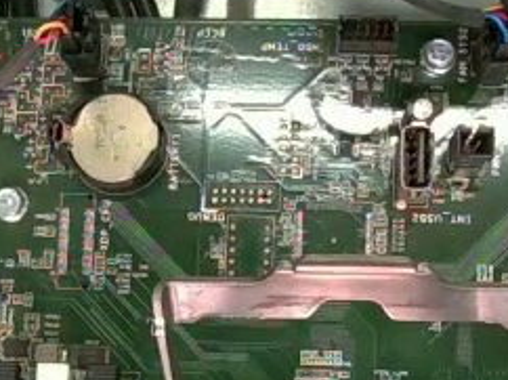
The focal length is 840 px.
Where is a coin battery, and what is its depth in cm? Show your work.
Pixel: (116, 137)
Opposite edges: (80, 108), (151, 179)
Span in pixels = √((151 − 80)² + (179 − 108)²) = 100 px
Actual span ≈ 2.2 cm
Depth = focal length × actual span ÷ span in pixels = 840 × 2.2 ÷ 100 = 18.5 cm
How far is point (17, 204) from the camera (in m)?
0.18
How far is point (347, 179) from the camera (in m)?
0.18
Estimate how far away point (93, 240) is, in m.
0.18
